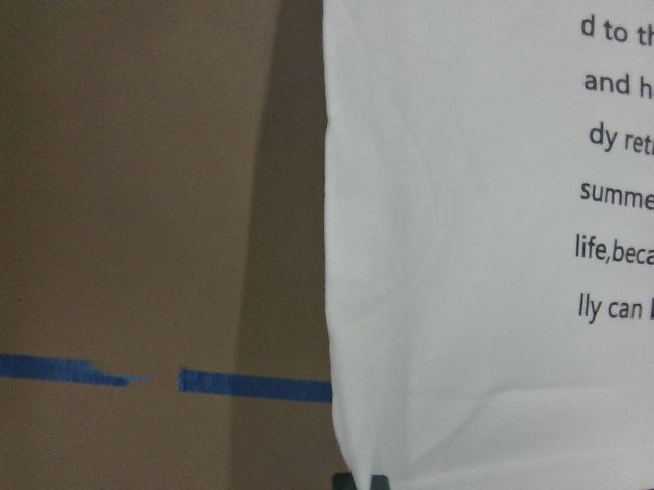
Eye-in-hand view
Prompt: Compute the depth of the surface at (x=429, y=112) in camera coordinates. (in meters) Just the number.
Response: 0.186

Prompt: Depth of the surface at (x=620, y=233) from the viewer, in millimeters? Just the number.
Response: 201

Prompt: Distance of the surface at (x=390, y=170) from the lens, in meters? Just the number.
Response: 0.181

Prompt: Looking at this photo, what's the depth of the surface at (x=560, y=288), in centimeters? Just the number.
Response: 19.6

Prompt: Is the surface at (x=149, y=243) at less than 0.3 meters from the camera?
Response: Yep.

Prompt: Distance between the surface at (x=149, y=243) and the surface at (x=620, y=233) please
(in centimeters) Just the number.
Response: 19.7

